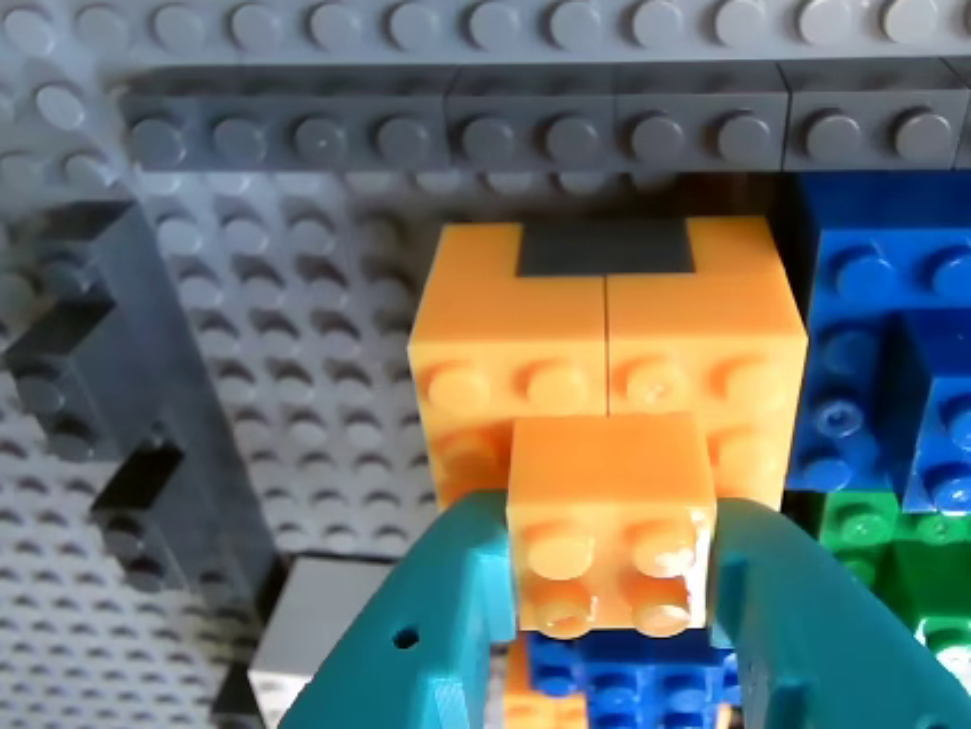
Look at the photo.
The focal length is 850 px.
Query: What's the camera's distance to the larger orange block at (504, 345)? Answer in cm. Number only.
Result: 7.2
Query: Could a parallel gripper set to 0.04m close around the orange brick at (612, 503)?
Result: yes
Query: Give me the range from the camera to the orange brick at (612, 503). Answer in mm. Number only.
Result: 69
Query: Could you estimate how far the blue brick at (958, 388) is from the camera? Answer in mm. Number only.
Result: 69
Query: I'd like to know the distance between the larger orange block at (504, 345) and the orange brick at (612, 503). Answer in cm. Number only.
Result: 1.6
